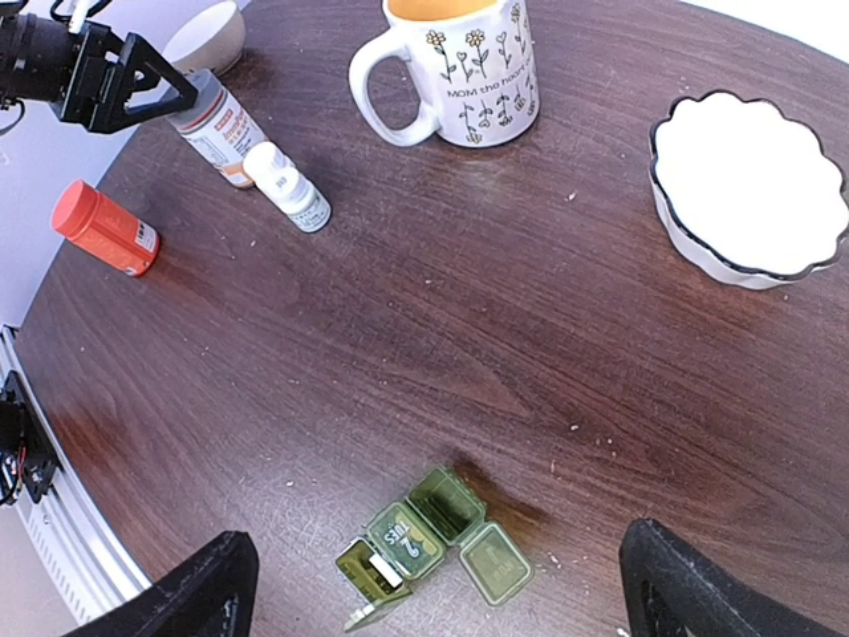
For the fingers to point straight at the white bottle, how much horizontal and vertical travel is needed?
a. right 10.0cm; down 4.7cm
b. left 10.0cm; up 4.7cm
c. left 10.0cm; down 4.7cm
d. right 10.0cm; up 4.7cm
b.

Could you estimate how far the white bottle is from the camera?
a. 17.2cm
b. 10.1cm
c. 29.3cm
c.

